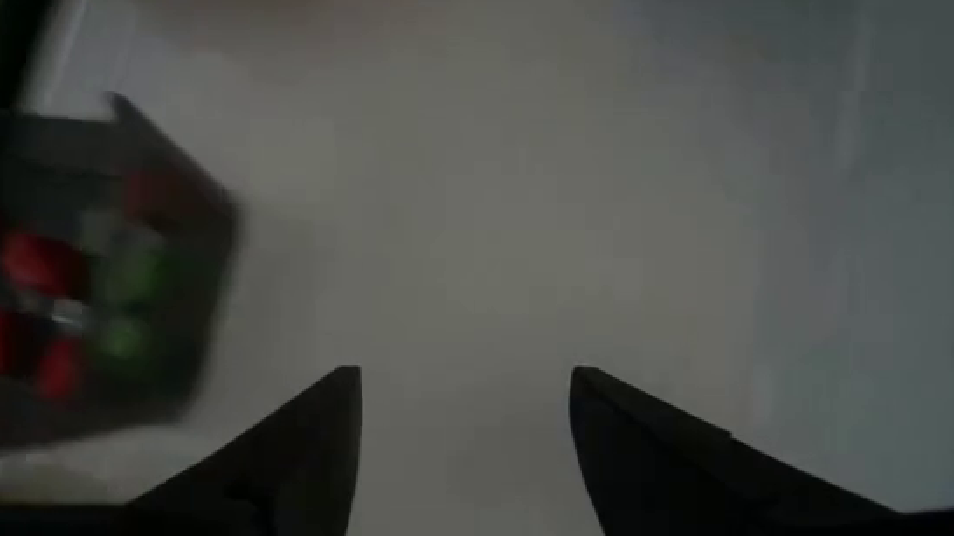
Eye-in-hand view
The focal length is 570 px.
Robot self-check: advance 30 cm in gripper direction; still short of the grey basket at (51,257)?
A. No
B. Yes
A
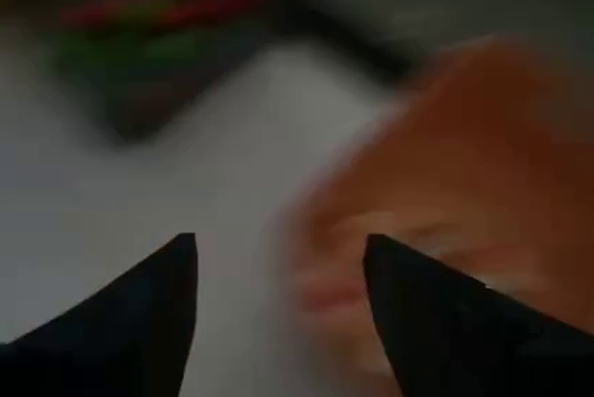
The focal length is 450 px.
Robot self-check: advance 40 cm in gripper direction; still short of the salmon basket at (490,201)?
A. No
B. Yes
A
